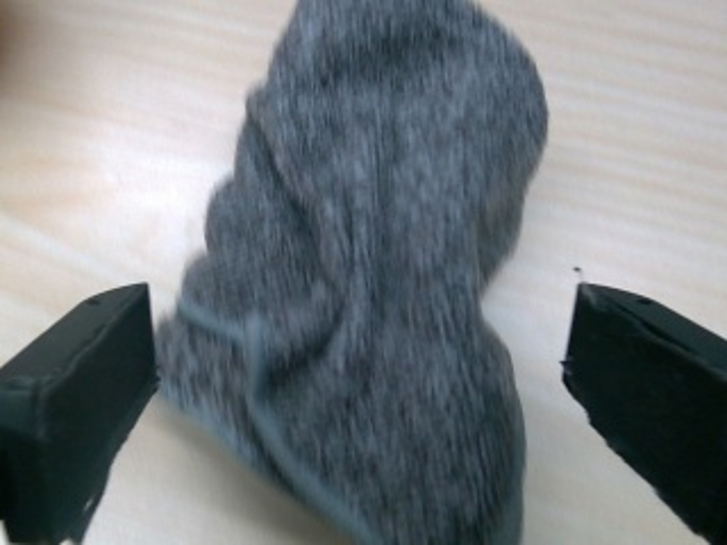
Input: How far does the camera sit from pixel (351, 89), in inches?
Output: Its depth is about 6.2 in.
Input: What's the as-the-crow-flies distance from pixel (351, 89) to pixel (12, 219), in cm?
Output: Around 13.7 cm.
